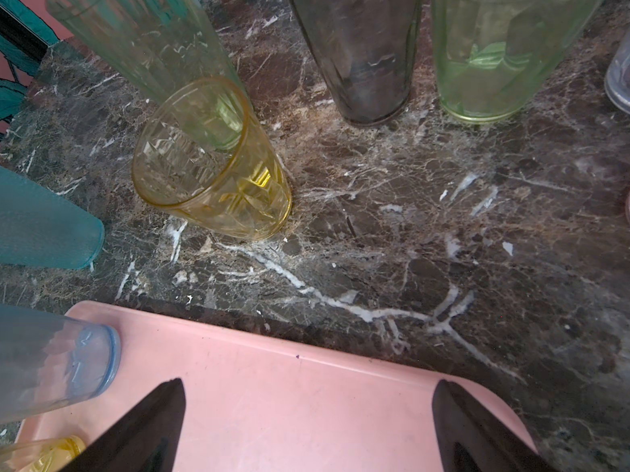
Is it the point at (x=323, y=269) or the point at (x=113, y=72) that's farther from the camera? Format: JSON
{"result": "point at (x=113, y=72)"}
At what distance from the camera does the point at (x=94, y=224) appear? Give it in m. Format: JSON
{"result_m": 0.291}
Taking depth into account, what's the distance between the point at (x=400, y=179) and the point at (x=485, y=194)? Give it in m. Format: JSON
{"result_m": 0.055}
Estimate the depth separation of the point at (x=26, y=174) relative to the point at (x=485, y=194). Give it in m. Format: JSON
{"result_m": 0.215}
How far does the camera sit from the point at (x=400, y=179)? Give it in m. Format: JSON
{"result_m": 0.207}
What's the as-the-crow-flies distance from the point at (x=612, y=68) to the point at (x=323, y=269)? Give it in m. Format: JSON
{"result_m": 0.221}
